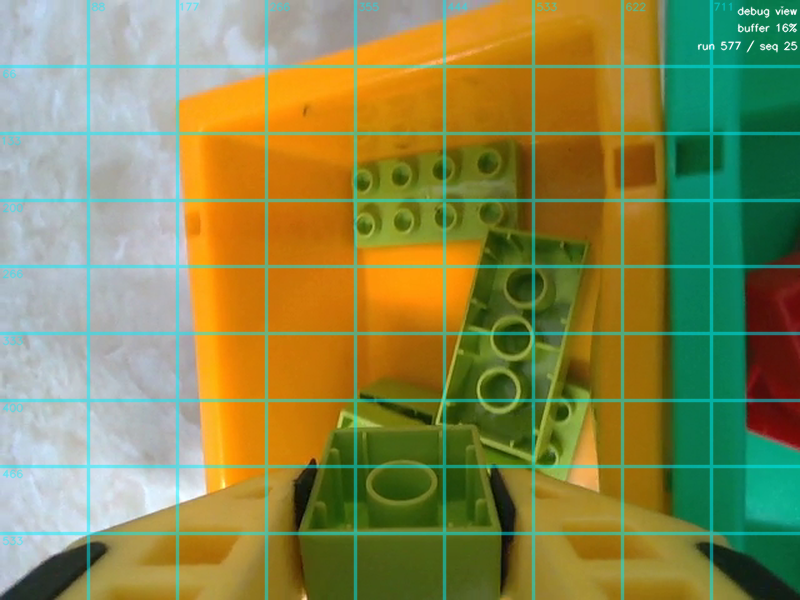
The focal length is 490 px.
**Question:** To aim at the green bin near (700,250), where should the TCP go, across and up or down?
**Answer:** right: 50 mm, up: 45 mm

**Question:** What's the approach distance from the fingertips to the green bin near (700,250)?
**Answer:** 8 mm

